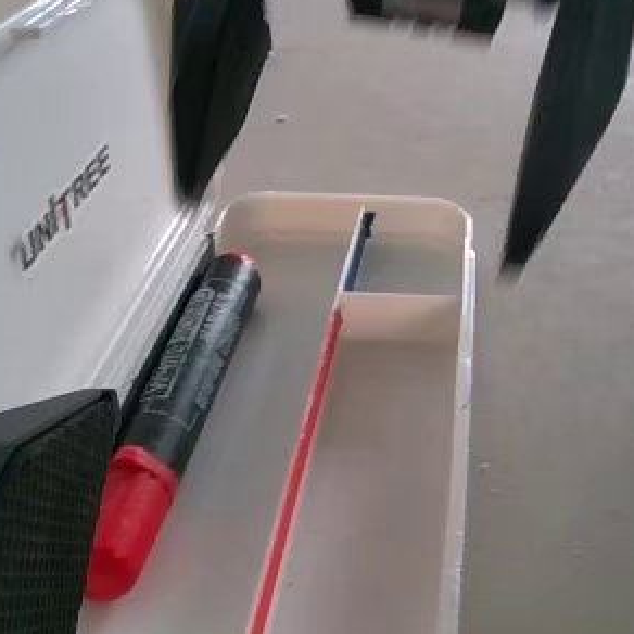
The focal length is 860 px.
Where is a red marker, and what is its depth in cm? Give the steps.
Pixel: (150, 459)
Edge pixels: (134, 413), (196, 438)
Size in pixels = √((196 − 134)² + (438 − 413)²) = 67 px
Actual size ≈ 1.7 cm
Depth = focal length × actual size ÷ size in pixels = 860 × 1.7 ÷ 67 = 21.8 cm
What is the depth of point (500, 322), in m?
0.263
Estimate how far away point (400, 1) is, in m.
0.189
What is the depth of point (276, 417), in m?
0.229
